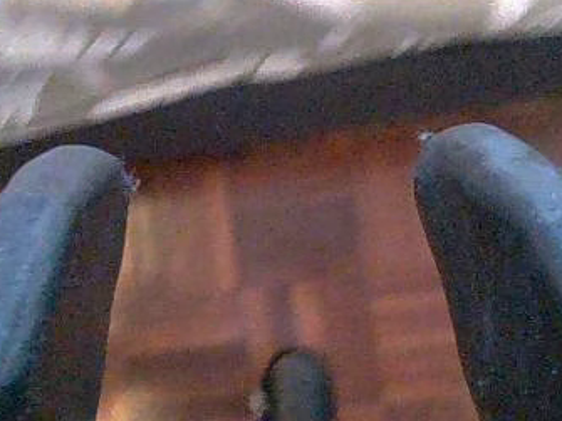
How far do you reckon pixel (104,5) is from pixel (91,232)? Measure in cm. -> about 23.9 centimeters
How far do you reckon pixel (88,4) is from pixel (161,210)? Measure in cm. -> about 41.7 centimeters
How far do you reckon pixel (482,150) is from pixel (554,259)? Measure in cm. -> about 2.4 centimeters
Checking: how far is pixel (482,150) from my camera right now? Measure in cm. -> about 8.5 centimeters
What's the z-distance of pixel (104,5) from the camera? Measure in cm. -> about 29.1 centimeters
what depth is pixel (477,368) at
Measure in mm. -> about 85 millimeters
